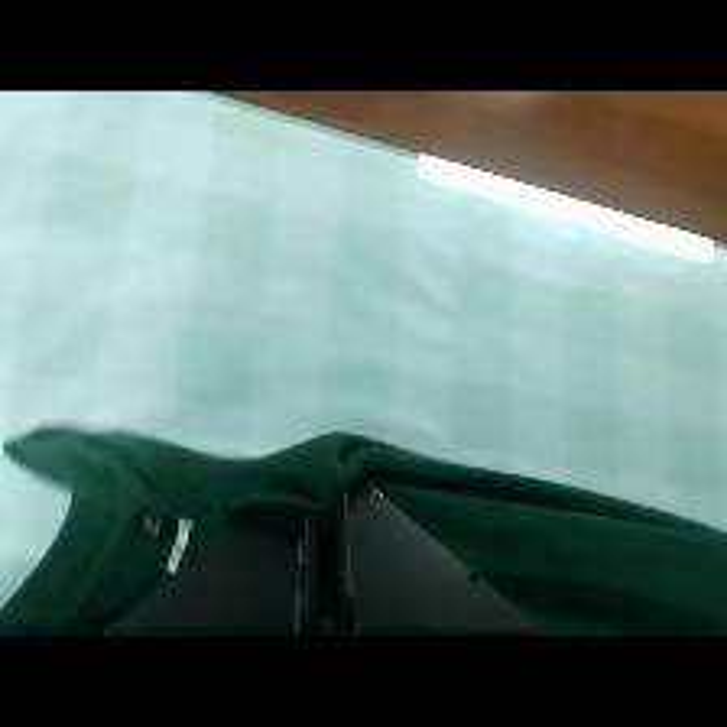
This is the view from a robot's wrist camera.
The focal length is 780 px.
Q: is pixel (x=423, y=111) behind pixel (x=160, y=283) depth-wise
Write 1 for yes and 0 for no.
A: 1
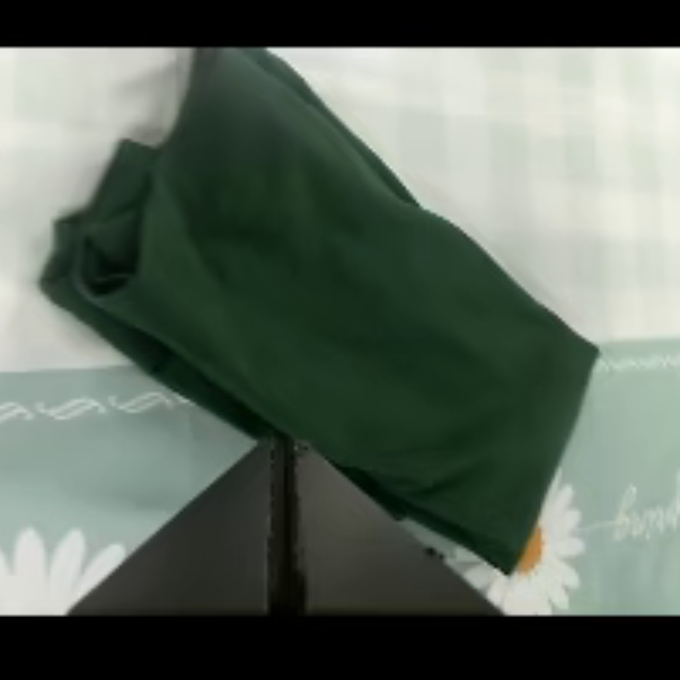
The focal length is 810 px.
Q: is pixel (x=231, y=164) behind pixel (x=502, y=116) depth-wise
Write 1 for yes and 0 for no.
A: 0
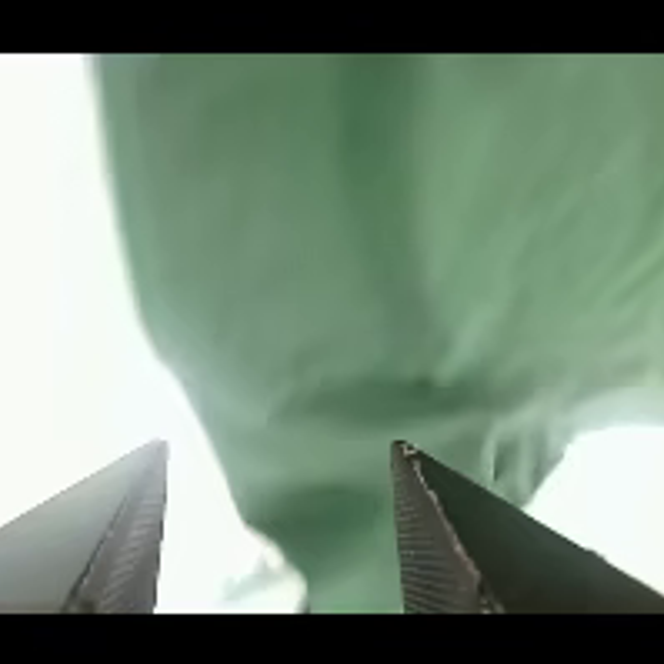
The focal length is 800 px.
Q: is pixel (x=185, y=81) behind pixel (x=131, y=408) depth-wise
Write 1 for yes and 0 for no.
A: 0
